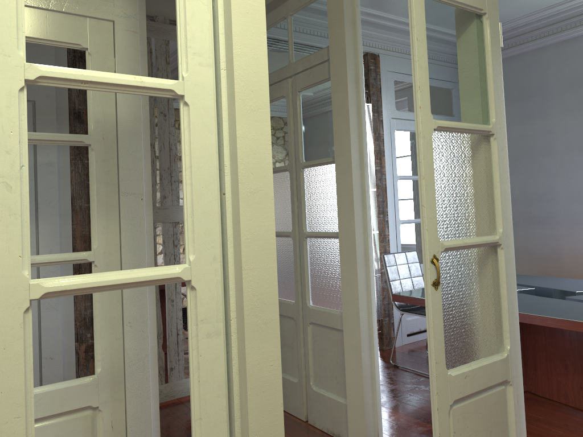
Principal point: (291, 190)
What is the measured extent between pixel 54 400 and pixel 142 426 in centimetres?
34

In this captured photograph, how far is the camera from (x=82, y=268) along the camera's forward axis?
129 inches

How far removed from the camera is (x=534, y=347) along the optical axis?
3.40 metres

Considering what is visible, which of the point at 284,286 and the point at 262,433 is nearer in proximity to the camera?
the point at 262,433

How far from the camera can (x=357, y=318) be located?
8.56ft

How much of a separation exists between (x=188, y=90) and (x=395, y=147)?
3.90m

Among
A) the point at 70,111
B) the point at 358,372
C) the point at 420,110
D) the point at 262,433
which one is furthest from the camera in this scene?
the point at 70,111

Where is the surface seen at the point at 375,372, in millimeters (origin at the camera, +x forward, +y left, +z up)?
(2621, -437, -950)

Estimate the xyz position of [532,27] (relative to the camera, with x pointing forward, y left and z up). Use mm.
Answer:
(4790, -2291, 1547)

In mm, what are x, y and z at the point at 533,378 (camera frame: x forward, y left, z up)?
(3418, -1642, -1274)

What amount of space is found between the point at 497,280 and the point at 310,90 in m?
1.62

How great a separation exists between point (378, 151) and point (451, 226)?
2988 mm

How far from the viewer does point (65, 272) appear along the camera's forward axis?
3219 millimetres

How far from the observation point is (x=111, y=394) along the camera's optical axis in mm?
1877

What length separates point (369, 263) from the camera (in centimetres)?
265

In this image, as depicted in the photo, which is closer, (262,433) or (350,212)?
(262,433)

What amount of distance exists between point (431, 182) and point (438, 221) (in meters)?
0.14

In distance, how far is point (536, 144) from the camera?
16.1 feet

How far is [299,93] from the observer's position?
316 cm

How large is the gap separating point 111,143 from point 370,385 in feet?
5.75

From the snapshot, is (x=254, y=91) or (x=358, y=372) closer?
(x=254, y=91)

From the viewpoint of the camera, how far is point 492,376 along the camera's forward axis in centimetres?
187

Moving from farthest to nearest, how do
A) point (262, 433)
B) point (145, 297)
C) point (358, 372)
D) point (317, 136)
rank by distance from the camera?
point (317, 136) > point (358, 372) > point (145, 297) > point (262, 433)
